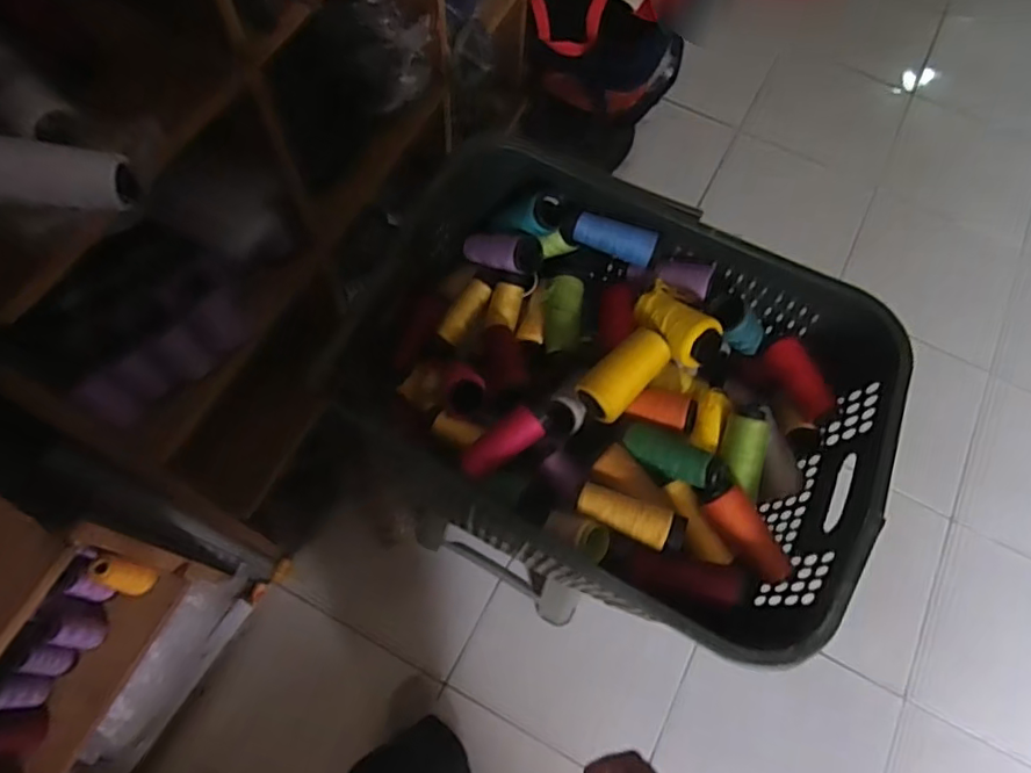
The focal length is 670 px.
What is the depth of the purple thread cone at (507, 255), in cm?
81.0
